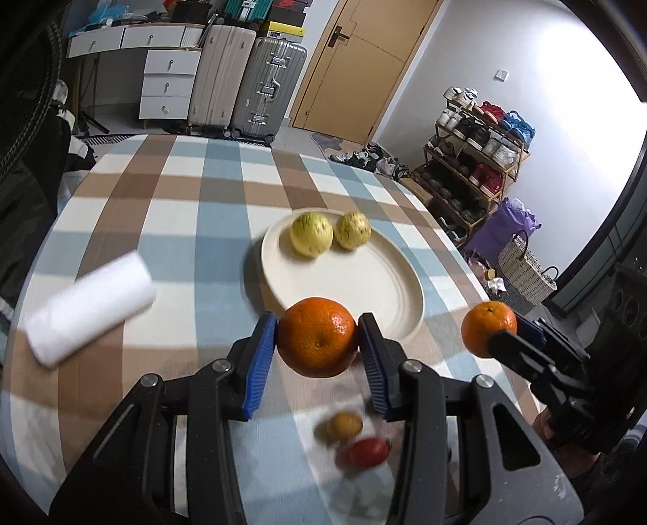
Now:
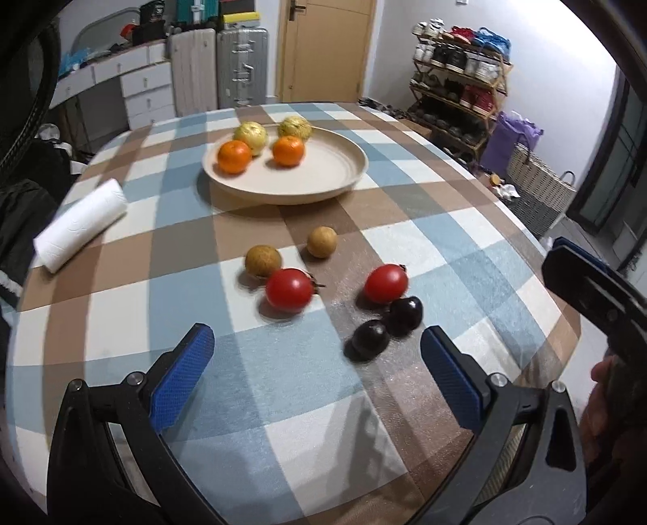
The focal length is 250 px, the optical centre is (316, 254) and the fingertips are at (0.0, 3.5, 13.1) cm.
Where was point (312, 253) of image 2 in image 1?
[377, 411]
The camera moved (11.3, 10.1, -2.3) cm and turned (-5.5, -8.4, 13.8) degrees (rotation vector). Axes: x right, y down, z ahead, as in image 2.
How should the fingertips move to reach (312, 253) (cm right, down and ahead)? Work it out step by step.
Match in image 1: (377, 411)
Lens distortion: too large to triangulate
Depth by eye ≈ 20.3 cm
Right of the camera = (x - centre x) · depth / focal length = (312 - 316) · 20.3 / 250 = -0.3 cm
Down from the camera = (y - centre y) · depth / focal length = (253 - 254) · 20.3 / 250 = -0.1 cm
From the fingertips = (right, down, depth) - fingertips = (-0.3, -0.1, 20.3) - (0.0, 3.5, 13.1) = (-0.3, -3.6, 7.2) cm
Would closing now pinch that exact spot? no
